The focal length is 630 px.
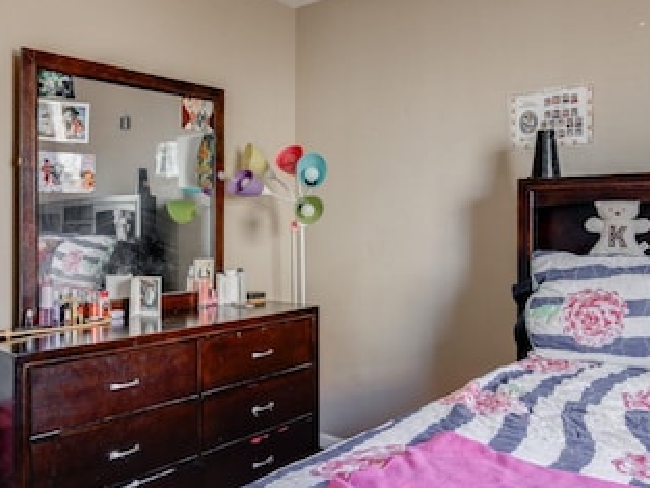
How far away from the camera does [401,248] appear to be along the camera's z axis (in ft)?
10.4

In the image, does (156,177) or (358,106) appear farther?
(358,106)

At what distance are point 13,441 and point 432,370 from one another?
6.33 feet

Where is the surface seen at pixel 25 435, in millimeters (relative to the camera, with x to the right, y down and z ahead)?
(-883, 565, 1749)

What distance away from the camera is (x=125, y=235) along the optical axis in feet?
8.36

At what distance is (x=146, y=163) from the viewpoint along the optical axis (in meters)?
2.63

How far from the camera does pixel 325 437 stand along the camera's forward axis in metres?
3.48

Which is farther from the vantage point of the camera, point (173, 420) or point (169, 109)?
point (169, 109)

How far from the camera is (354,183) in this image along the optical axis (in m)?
3.32

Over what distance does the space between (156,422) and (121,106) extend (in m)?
1.28

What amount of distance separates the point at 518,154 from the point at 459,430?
5.44ft

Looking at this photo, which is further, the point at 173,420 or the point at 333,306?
the point at 333,306

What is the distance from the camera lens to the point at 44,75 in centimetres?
222

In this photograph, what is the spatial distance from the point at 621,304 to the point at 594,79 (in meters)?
1.01

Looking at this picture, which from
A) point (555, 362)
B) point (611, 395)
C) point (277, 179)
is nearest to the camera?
point (611, 395)

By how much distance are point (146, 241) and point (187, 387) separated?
0.70m

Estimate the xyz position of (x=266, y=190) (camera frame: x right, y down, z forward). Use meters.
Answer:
(-0.32, -0.28, 3.26)

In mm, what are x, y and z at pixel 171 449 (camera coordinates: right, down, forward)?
(-554, 733, 2193)

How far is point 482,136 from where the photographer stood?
115 inches

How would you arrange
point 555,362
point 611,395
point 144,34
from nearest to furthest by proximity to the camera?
point 611,395, point 555,362, point 144,34

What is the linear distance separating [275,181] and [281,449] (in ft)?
4.41

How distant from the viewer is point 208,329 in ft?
7.66

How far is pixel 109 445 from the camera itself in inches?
77.8
